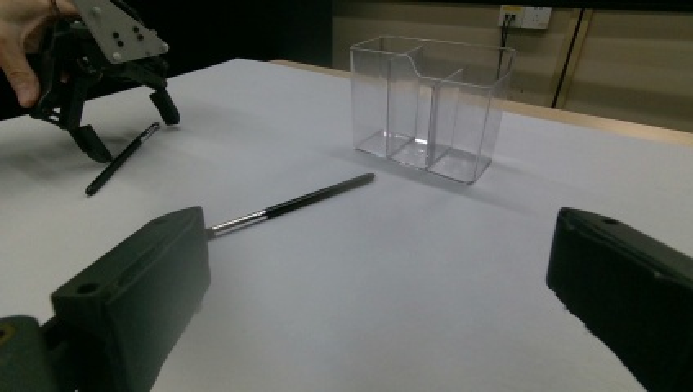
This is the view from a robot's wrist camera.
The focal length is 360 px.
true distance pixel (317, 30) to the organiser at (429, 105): 123.8 cm
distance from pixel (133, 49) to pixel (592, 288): 40.8 cm
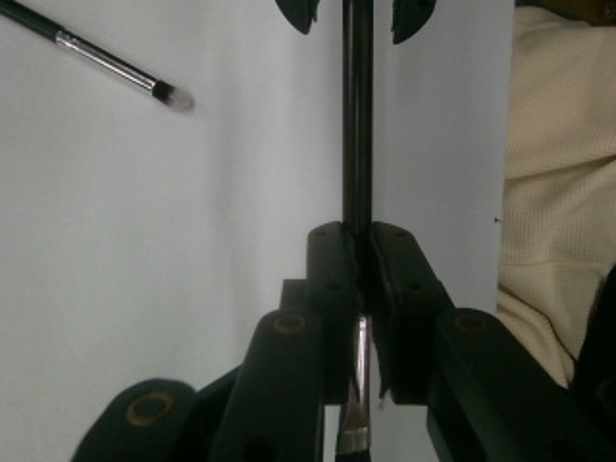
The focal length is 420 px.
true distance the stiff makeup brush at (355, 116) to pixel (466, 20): 13.0 cm
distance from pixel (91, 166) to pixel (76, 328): 6.1 cm
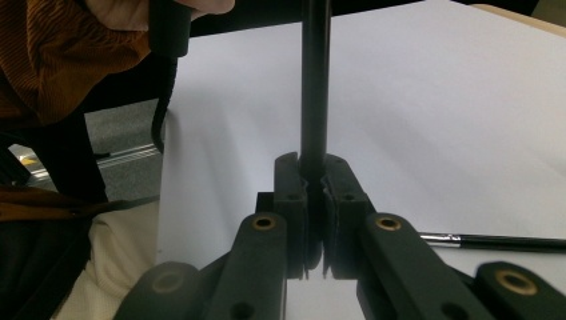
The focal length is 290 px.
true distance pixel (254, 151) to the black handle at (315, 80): 17.4 cm
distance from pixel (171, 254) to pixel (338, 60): 30.5 cm
